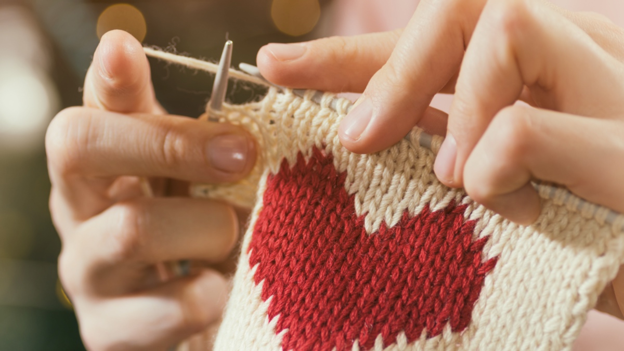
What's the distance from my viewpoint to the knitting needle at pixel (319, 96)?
5.3 in
